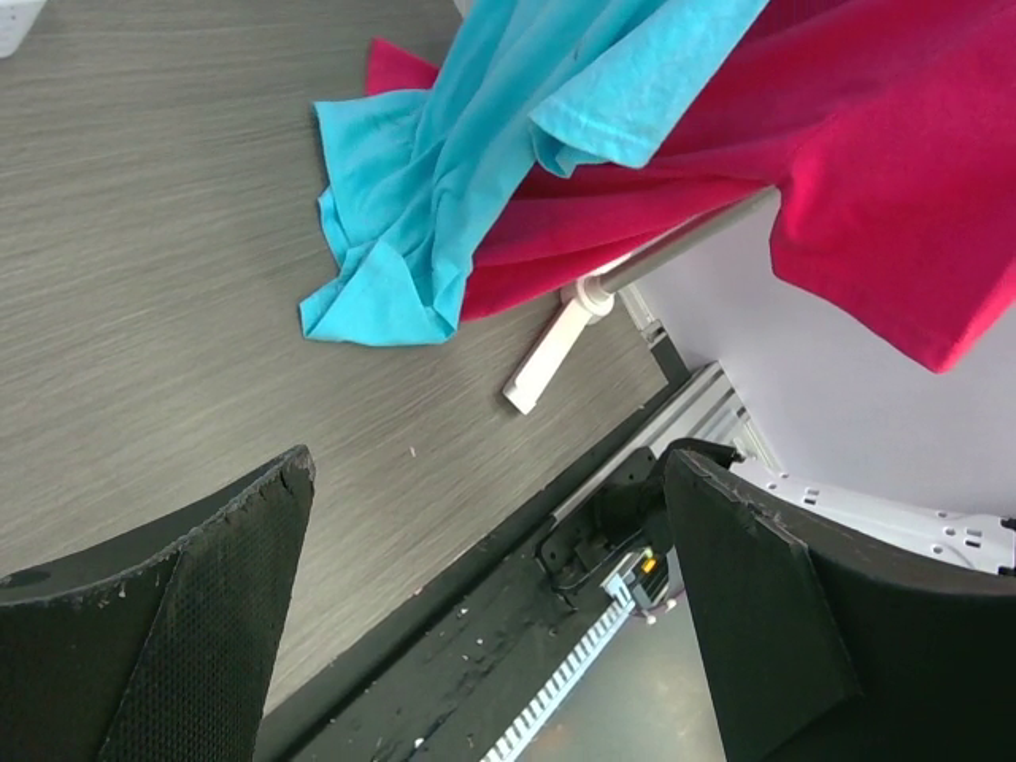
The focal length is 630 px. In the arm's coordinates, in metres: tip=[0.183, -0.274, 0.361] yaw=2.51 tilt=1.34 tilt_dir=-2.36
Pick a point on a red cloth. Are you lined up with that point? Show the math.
Red cloth: pixel (865, 107)
Where the gripper would land if lowered straight down: (202, 585)
Gap right in the image ≈ 0.233 m
Gap up in the image ≈ 0.241 m
Image right, in the arm's axes = (cos(yaw), sin(yaw)) = (cos(2.51), sin(2.51)) = (-0.807, 0.590)
Image up, in the arm's axes = (-sin(yaw), cos(yaw)) = (-0.590, -0.807)
Move = gap right * image right + gap up * image up = 0.233 * (-0.807, 0.590) + 0.241 * (-0.590, -0.807) = (-0.330, -0.057) m
Goal = tip + move = (0.183, -0.274) + (-0.330, -0.057) = (-0.147, -0.331) m
Distance to move = sqrt((-0.330)^2 + (-0.057)^2) = 0.335 m
Lined up (within 0.02 m)? 0.335 >= 0.02, so no
